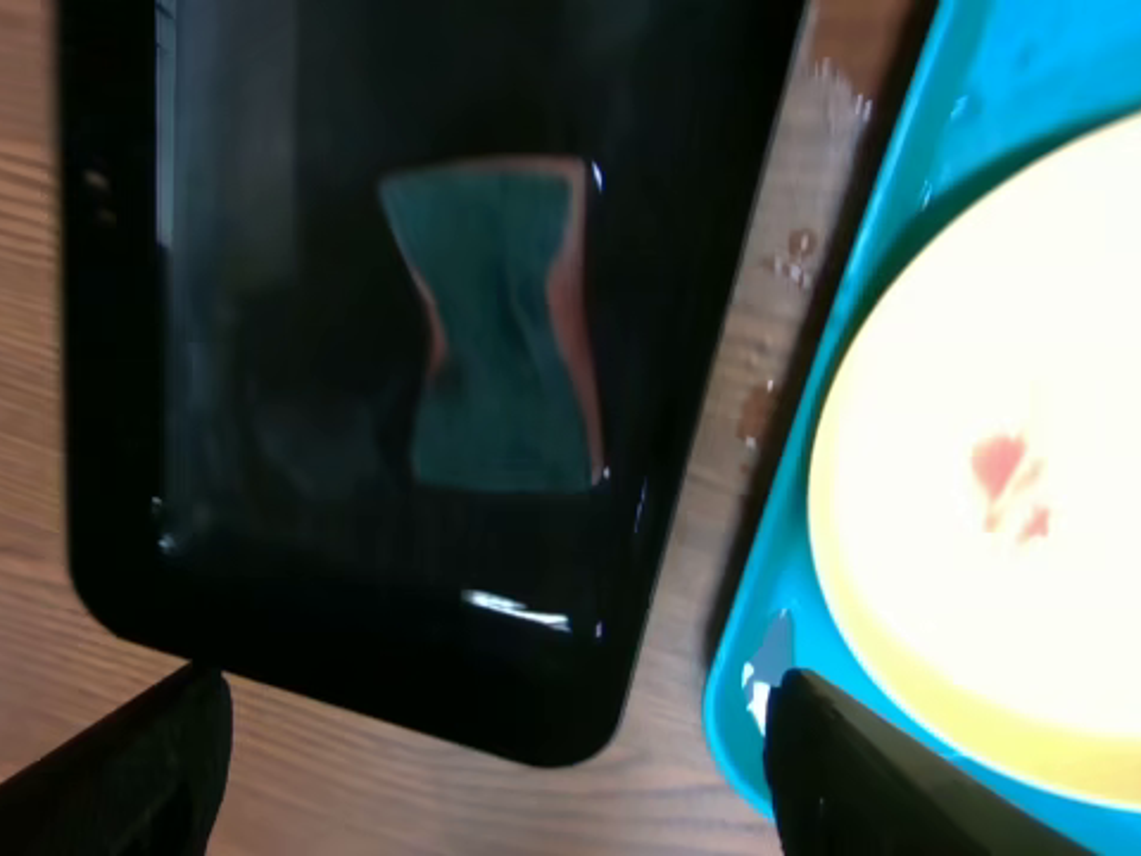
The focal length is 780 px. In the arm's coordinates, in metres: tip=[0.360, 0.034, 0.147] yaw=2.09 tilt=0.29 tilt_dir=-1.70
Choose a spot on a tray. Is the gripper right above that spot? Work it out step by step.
Tray: pixel (1037, 70)
Going straight down, the gripper lands at: (610, 408)
Error right in the picture: about 0.098 m
Error up in the picture: about 0.094 m
Picture right, in the arm's axes = (cos(yaw), sin(yaw)) = (cos(2.09), sin(2.09)) = (-0.496, 0.868)
Picture up, in the arm's axes = (-sin(yaw), cos(yaw)) = (-0.868, -0.496)
Move = error right * picture right + error up * picture up = 0.098 * (-0.496, 0.868) + 0.094 * (-0.868, -0.496) = (-0.130, 0.038) m
Goal = tip + move = (0.360, 0.034) + (-0.130, 0.038) = (0.230, 0.072) m
Distance to move = sqrt((-0.130)^2 + 0.038^2) = 0.135 m
Lined up (within 0.02 m)? 0.135 >= 0.02, so no
